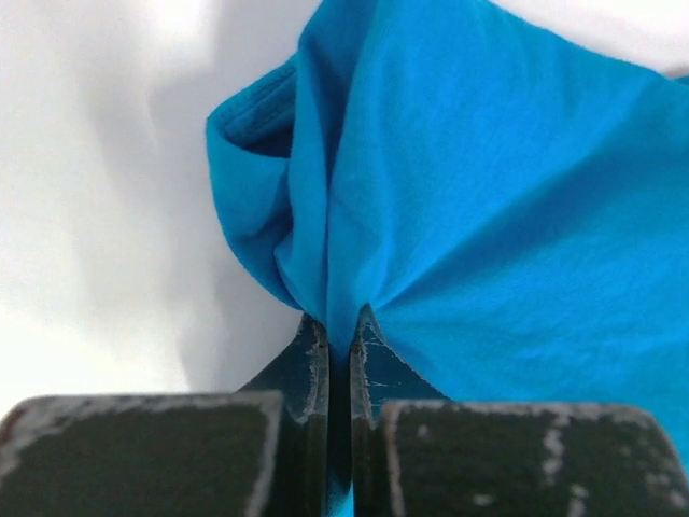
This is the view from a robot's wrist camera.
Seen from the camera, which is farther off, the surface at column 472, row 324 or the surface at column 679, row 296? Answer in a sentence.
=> Of the surface at column 472, row 324 and the surface at column 679, row 296, the one sitting further away is the surface at column 679, row 296.
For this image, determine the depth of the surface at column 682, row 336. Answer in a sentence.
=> From the viewpoint of this photo, the surface at column 682, row 336 is 211 mm away.
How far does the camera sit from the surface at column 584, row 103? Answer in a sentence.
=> The distance between the lens and the surface at column 584, row 103 is 158 mm.
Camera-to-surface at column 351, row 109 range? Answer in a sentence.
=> The distance from the camera to the surface at column 351, row 109 is 127 mm.
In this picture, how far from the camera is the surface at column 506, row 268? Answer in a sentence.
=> From the viewpoint of this photo, the surface at column 506, row 268 is 164 mm away.
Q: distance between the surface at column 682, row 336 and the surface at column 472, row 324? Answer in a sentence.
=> Measured point to point, the surface at column 682, row 336 and the surface at column 472, row 324 are 118 mm apart.
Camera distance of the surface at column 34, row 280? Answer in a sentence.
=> The distance from the camera to the surface at column 34, row 280 comes out to 138 mm.
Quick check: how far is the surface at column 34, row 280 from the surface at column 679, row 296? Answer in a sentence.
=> The distance from the surface at column 34, row 280 to the surface at column 679, row 296 is 247 mm.
